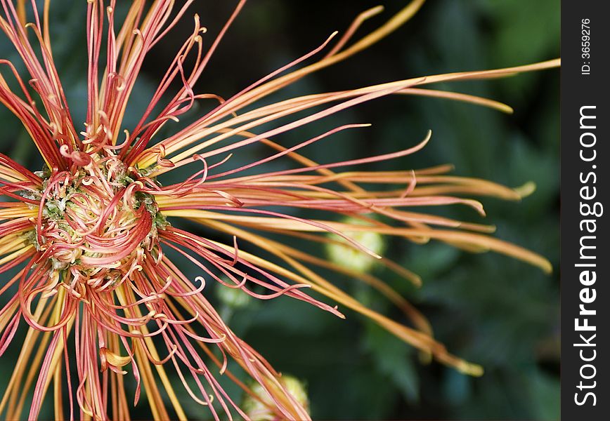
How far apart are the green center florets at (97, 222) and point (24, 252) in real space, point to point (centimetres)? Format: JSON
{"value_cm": 2}

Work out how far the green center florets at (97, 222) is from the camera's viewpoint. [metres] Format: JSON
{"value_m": 0.19}

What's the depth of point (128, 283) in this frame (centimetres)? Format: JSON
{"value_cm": 20}

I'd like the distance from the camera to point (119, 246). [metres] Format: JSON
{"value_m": 0.19}

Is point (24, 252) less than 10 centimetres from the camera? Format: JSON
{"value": false}

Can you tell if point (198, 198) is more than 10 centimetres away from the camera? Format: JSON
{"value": true}

